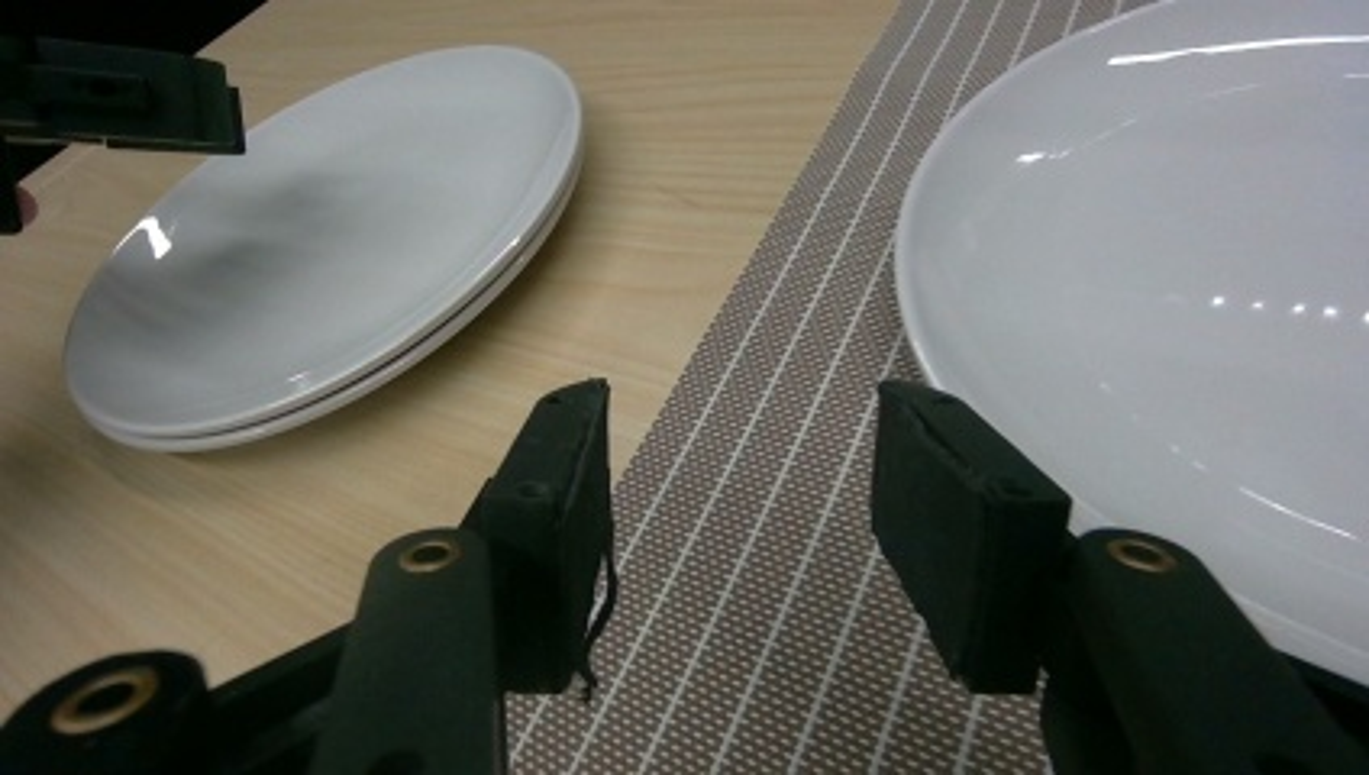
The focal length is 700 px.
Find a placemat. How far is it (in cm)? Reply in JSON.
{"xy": [773, 670], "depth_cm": 13.6}
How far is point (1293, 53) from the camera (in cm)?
18.6
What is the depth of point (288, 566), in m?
0.19
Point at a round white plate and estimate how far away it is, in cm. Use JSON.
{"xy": [321, 247], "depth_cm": 27.5}
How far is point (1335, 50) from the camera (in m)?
0.18
